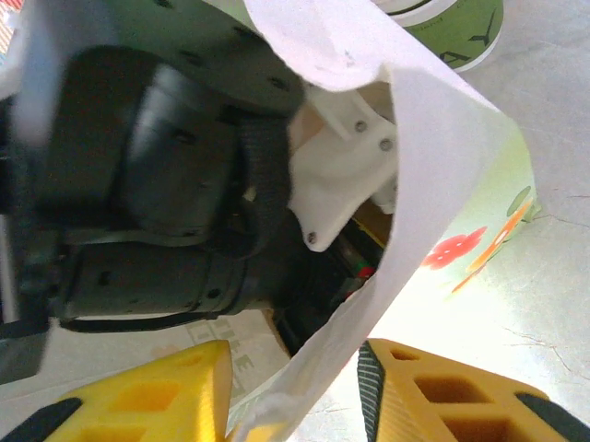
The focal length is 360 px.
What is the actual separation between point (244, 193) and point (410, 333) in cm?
23.0

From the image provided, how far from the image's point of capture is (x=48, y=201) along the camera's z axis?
9.7 cm

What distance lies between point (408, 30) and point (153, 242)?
0.642 feet

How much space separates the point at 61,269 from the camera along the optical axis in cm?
12.0

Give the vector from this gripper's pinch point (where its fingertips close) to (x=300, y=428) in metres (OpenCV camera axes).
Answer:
(0.008, 0.165, 0.256)

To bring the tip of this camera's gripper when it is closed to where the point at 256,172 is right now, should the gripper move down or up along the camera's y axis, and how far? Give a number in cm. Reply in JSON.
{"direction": "up", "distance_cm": 5.0}

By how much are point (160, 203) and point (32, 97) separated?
0.040m

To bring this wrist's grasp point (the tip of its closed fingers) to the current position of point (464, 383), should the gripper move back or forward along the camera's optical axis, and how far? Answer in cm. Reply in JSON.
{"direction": "back", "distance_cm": 2.4}

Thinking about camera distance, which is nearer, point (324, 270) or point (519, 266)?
point (324, 270)

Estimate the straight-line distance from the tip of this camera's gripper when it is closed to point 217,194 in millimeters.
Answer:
54

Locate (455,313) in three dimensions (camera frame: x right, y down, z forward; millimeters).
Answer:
(125, 69, 272)

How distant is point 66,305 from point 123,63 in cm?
8.9

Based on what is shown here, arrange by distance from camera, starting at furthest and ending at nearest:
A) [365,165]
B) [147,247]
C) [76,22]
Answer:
[365,165] → [147,247] → [76,22]

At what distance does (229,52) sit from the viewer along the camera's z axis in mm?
103

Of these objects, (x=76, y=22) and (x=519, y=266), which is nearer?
(x=76, y=22)

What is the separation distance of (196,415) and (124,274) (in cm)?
8.3

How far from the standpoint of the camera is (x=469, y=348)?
0.867 feet

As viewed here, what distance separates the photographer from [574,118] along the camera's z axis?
23.7 centimetres

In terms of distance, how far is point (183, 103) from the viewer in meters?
0.088

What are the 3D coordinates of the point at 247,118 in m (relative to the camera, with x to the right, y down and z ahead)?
(-0.011, -0.027, 0.095)

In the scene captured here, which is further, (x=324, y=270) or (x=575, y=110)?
(x=575, y=110)

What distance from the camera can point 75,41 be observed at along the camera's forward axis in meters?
0.073

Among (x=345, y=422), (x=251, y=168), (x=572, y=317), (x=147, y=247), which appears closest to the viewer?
(x=251, y=168)

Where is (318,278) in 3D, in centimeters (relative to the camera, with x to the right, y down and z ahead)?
(1.4, 2.8, 18.4)

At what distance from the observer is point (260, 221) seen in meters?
0.122

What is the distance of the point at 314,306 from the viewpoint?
0.606 feet
